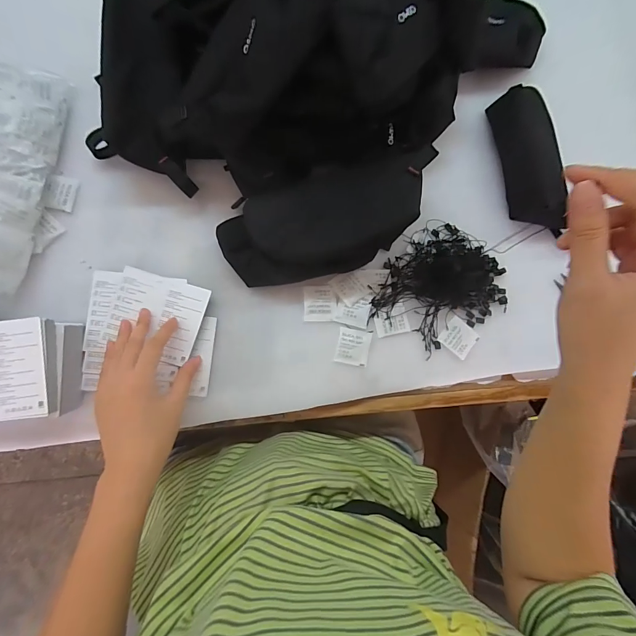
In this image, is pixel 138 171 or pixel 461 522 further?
pixel 461 522

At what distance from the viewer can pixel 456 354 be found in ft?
1.44

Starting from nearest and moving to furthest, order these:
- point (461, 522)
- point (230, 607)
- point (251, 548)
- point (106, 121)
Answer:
point (230, 607) < point (251, 548) < point (106, 121) < point (461, 522)

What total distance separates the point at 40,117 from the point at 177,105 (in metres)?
0.17

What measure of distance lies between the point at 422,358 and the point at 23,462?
1260 millimetres

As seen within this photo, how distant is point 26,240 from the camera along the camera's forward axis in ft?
1.25

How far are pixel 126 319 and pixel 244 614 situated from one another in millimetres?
300

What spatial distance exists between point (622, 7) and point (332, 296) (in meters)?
0.66

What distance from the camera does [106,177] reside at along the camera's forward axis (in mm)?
417

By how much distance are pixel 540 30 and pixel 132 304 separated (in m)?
0.63

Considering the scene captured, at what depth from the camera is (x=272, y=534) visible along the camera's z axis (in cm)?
27.6

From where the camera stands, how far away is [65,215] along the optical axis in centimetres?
41.2

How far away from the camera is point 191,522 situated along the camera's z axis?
35.2 centimetres

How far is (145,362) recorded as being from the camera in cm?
34.9

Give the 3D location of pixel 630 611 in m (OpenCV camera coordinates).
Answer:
(0.212, 0.199, 0.244)

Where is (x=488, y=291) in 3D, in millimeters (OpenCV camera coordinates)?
(215, -34, 455)

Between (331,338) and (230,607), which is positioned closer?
(230,607)

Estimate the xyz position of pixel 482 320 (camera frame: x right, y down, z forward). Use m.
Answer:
(0.204, 0.003, 0.448)

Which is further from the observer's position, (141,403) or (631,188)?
(141,403)

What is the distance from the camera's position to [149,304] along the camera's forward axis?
40.4 cm

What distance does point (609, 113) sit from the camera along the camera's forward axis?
22.74 inches

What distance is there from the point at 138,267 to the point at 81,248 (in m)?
0.07

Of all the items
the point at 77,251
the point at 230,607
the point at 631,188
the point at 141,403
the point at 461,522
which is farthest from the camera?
the point at 461,522
